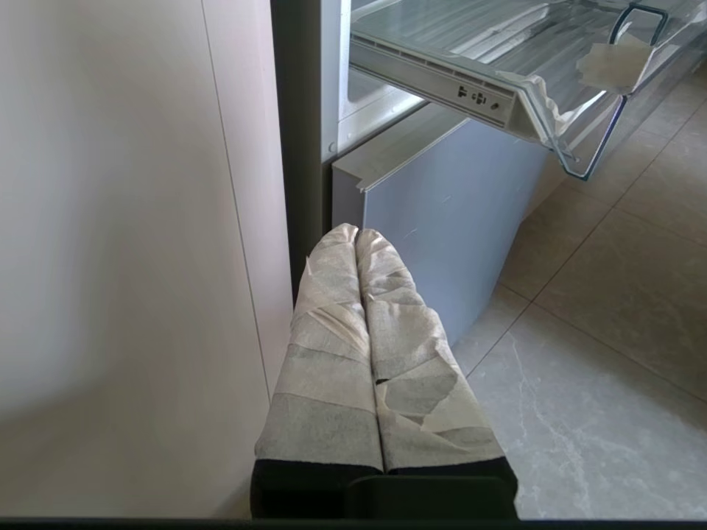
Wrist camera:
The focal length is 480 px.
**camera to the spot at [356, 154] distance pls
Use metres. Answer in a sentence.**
The camera is separated from the spot at [356, 154] by 0.542 metres.

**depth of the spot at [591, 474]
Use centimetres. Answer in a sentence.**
The distance from the camera to the spot at [591, 474] is 112.9 centimetres.

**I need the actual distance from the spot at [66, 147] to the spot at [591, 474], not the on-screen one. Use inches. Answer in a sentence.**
The real-world distance between the spot at [66, 147] and the spot at [591, 474] is approximately 48.1 inches.

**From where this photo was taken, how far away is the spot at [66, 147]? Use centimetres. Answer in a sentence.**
Measured from the camera, the spot at [66, 147] is 31.7 centimetres away.

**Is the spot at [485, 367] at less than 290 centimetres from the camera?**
Yes

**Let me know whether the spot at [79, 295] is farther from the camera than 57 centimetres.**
No

